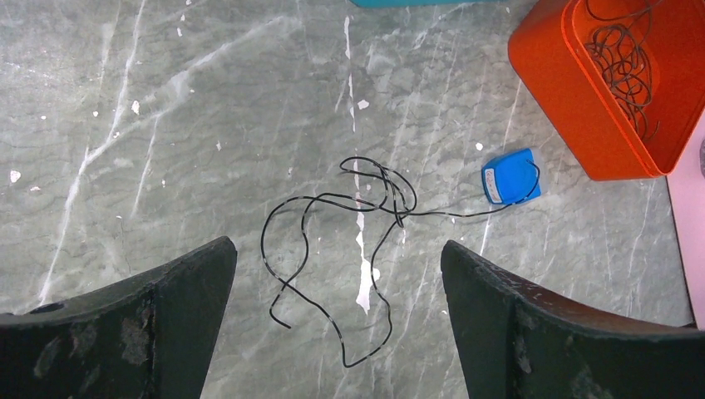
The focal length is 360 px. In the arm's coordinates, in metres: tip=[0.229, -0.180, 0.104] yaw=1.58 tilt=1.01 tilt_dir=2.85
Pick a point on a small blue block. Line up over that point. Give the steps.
Small blue block: at (510, 174)
Spot straight below the gripper: (279, 234)
Error right in the picture ≈ 0.182 m
Error up in the picture ≈ 0.049 m
Picture right, in the arm's axes = (cos(yaw), sin(yaw)) = (cos(1.58), sin(1.58)) = (-0.009, 1.000)
Picture up, in the arm's axes = (-sin(yaw), cos(yaw)) = (-1.000, -0.009)
Move = error right · picture right + error up · picture up = 0.182 · (-0.009, 1.000) + 0.049 · (-1.000, -0.009) = (-0.051, 0.182) m
New position = tip + move = (0.229, -0.180) + (-0.051, 0.182) = (0.178, 0.002) m
Length of the move = √((-0.051)² + 0.182²) = 0.189 m
Lined up already (within 0.02 m)? 0.189 ≥ 0.02, so no
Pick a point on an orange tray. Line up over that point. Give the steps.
Orange tray: at (556, 70)
Spot straight below the gripper: (279, 234)
Error right in the picture ≈ 0.219 m
Error up in the picture ≈ 0.137 m
Picture right, in the arm's axes = (cos(yaw), sin(yaw)) = (cos(1.58), sin(1.58)) = (-0.009, 1.000)
Picture up, in the arm's axes = (-sin(yaw), cos(yaw)) = (-1.000, -0.009)
Move = error right · picture right + error up · picture up = 0.219 · (-0.009, 1.000) + 0.137 · (-1.000, -0.009) = (-0.139, 0.218) m
New position = tip + move = (0.229, -0.180) + (-0.139, 0.218) = (0.090, 0.038) m
Length of the move = √((-0.139)² + 0.218²) = 0.259 m
Lined up already (within 0.02 m)? 0.259 ≥ 0.02, so no
